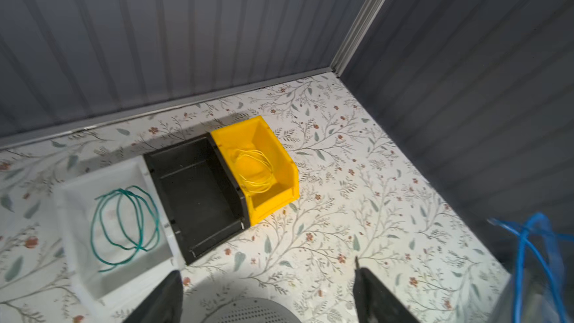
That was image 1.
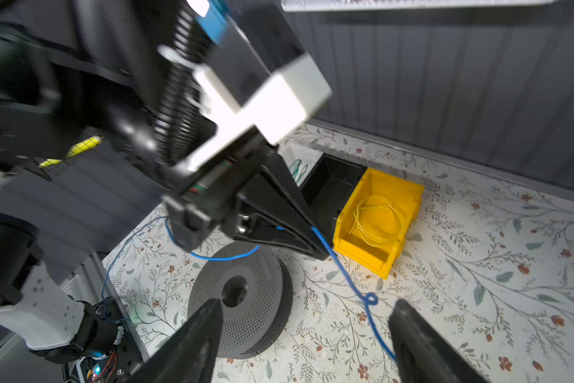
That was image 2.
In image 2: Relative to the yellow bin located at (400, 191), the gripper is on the left.
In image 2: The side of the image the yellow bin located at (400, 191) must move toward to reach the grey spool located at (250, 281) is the left.
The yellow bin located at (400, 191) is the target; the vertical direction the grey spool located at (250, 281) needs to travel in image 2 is up.
